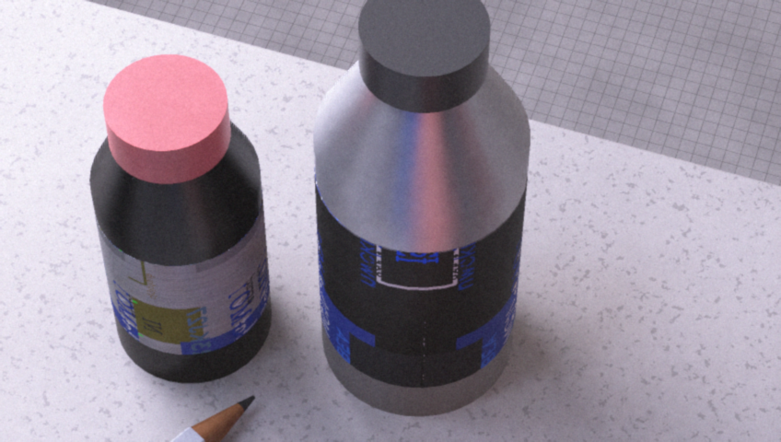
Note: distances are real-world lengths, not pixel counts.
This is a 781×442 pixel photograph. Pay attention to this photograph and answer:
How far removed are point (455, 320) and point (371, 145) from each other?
6.3cm

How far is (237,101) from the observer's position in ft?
2.07

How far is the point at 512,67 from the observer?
147.8 cm

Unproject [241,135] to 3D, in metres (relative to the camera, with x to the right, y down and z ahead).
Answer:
(-0.037, -0.021, 0.530)

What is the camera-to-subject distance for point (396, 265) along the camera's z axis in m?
0.51

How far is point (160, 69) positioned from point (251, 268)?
0.06 m

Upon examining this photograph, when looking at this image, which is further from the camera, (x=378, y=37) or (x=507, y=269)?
(x=507, y=269)

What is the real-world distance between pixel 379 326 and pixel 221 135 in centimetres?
6.6

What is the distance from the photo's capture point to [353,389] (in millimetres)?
568

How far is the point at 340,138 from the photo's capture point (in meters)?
0.50

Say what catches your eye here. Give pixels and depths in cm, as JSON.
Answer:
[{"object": "bottle", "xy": [420, 209], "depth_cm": 49.2}]

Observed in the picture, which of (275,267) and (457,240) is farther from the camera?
(275,267)

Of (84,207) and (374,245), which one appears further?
(84,207)

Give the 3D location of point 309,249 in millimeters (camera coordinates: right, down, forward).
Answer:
(-23, 8, 599)

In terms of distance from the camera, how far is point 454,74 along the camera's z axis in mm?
470

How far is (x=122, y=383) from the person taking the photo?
57.2 cm

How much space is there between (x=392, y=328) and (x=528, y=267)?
0.07 meters

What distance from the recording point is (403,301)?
52.2cm
